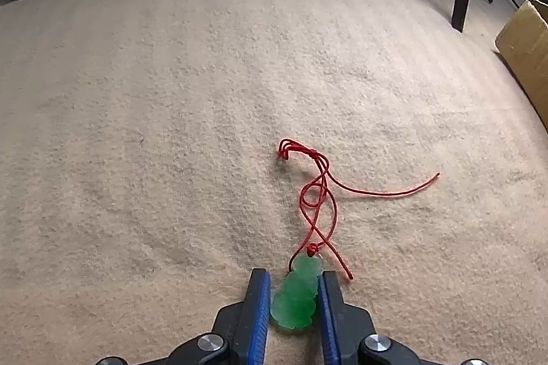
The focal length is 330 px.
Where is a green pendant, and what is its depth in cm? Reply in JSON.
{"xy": [294, 304], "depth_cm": 12.0}
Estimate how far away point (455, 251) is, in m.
0.142
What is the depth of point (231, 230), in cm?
12.9
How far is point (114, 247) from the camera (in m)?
0.117
